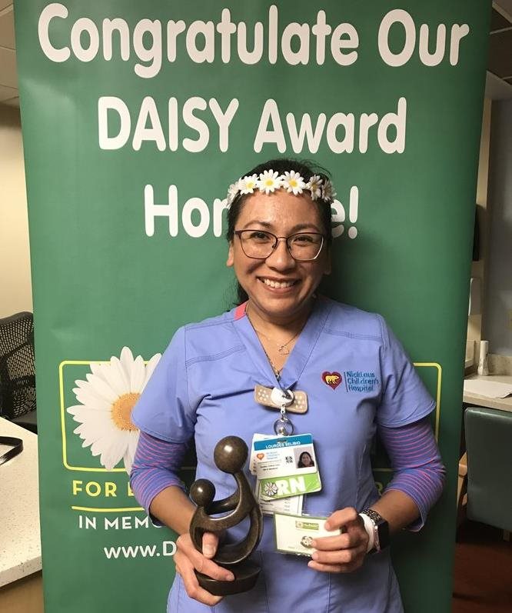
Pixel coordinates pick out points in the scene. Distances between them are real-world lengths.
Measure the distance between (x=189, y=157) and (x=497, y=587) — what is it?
9.20ft

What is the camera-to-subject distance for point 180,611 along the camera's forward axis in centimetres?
112

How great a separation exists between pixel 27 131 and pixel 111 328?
48 cm

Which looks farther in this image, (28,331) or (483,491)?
(28,331)

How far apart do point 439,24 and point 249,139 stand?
19.1 inches

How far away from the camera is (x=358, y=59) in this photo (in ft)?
3.86

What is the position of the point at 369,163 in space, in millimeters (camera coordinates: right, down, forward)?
(263, -331, 1207)

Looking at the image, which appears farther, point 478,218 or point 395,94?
point 478,218

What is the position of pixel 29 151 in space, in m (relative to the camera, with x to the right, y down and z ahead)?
(-0.52, -0.35, 1.19)

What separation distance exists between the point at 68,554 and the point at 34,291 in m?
0.65

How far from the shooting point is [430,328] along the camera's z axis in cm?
125

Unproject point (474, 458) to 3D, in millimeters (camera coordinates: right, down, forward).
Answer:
(1044, 723, 2486)

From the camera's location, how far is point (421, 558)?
1.30 meters

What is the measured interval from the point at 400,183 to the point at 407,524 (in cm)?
75

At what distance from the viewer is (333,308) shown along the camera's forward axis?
1137mm

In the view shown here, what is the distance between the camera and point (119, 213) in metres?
1.21

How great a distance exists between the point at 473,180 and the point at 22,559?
4.58 ft

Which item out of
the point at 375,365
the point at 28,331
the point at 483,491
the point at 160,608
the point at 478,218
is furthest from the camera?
the point at 478,218

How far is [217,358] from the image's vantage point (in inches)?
42.8

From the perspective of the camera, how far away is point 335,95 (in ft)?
3.90

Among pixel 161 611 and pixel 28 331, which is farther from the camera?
pixel 28 331

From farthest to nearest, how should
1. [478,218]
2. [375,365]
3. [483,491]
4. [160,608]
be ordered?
[478,218]
[483,491]
[160,608]
[375,365]

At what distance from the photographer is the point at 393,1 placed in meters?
1.15
